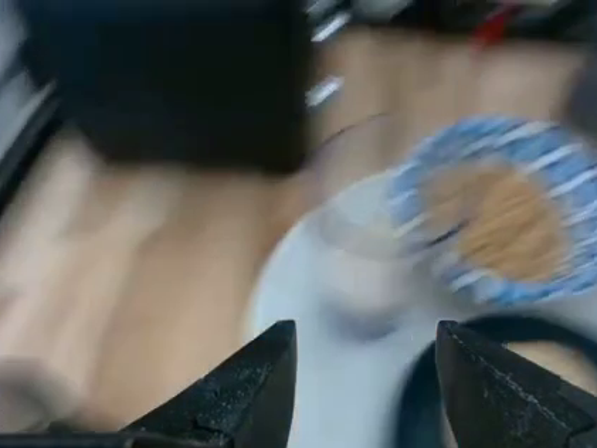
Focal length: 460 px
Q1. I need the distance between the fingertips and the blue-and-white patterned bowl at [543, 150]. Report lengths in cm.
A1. 36.3

